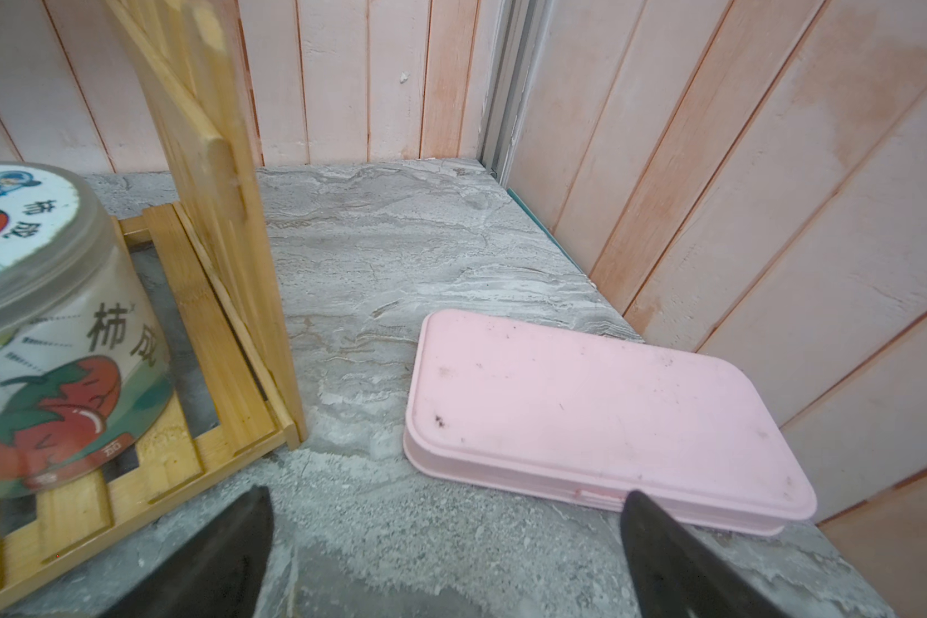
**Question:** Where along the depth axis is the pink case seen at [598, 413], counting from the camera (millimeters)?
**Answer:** The depth is 200 millimeters.

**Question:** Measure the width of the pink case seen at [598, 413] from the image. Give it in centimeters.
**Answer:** Close to 9.6 centimeters.

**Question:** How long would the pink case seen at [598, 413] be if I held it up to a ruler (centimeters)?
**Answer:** It measures roughly 20.8 centimeters.

